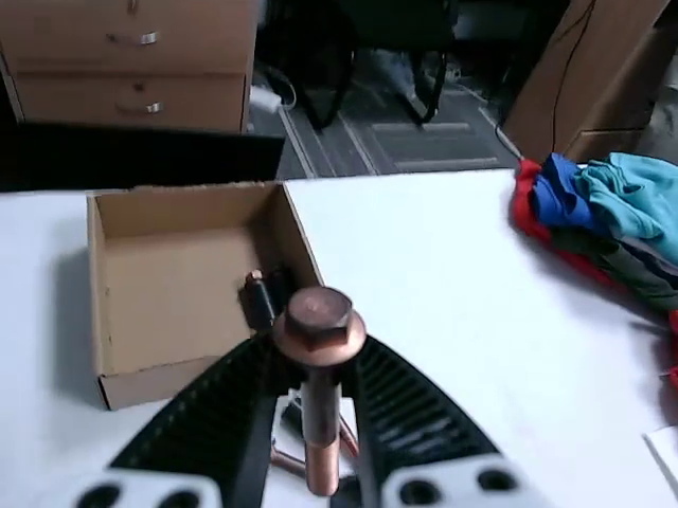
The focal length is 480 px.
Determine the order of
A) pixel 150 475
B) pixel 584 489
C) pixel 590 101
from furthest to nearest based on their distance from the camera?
pixel 590 101
pixel 584 489
pixel 150 475

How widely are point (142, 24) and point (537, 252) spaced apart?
0.917m

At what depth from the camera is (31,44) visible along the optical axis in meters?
0.950

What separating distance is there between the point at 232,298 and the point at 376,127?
65.66 inches

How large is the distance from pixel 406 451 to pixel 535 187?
0.487 metres

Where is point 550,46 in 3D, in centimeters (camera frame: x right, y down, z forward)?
(79.3, -78.1, 180.5)

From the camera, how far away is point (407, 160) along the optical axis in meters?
1.838

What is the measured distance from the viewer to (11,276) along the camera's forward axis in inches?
13.86

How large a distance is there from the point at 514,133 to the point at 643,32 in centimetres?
65.2

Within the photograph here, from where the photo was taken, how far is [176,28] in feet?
3.338

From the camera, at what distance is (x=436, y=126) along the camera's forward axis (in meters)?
2.053

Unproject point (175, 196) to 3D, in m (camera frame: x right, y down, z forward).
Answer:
(-0.130, -0.045, 0.380)

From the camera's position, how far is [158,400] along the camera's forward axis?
317 mm

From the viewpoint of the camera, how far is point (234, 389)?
0.102 m

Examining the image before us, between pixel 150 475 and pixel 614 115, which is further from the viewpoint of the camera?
pixel 614 115

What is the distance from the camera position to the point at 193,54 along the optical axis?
1077 mm

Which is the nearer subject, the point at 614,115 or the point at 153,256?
the point at 153,256

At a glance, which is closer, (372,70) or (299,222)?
(299,222)

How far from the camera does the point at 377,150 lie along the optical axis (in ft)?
6.009

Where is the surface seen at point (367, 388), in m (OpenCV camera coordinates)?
(0.006, 0.030, 0.104)

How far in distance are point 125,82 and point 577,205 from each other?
1.000 m

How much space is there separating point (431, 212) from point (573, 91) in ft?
4.969

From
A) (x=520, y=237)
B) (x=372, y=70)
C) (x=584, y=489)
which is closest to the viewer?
(x=584, y=489)
